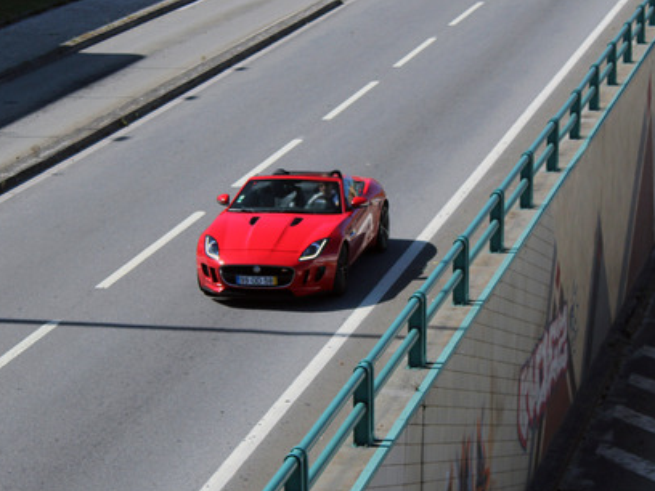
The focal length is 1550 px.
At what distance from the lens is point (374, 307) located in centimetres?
1936

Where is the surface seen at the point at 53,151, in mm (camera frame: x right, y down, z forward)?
(-4803, -1649, 27048)

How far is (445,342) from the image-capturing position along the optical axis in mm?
11781

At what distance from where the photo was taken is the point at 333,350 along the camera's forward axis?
1790cm

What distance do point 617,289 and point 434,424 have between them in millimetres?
10286

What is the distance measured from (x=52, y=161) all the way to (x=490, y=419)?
15.4m

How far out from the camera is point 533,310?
14.8 metres

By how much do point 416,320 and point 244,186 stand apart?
10.1 m

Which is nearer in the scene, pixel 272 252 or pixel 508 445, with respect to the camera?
pixel 508 445

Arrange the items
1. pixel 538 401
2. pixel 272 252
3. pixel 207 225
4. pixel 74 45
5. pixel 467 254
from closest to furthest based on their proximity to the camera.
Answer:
pixel 467 254 → pixel 538 401 → pixel 272 252 → pixel 207 225 → pixel 74 45

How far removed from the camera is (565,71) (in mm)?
32011

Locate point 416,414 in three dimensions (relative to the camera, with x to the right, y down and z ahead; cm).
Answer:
(61, 115, 1057)

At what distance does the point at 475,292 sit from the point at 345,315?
627cm

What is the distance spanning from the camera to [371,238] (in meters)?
20.9

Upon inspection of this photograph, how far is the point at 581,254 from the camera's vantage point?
17.5 metres

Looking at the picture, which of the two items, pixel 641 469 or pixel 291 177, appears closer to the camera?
pixel 641 469

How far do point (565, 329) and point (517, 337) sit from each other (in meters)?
2.81

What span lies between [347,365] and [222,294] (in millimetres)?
2707

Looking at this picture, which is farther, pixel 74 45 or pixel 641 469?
pixel 74 45

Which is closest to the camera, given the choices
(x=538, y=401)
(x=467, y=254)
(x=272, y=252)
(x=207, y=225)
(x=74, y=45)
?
(x=467, y=254)

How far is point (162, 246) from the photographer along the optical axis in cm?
2202

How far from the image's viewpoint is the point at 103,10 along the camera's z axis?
40.3 meters

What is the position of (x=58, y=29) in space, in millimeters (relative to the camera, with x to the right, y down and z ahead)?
(-6591, -5296, 37803)
